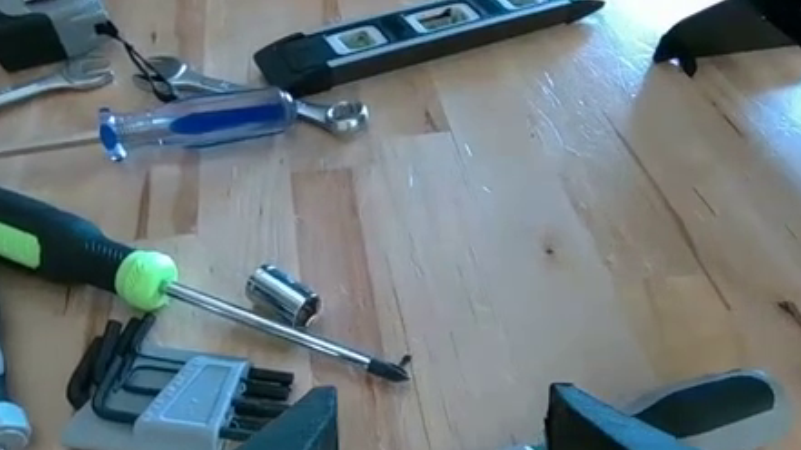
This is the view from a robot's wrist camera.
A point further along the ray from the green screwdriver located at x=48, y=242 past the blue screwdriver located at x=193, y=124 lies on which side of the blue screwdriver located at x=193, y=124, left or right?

right

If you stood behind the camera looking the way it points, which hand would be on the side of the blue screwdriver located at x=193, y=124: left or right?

left

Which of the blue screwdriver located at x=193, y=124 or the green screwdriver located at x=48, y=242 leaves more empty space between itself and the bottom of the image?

the blue screwdriver

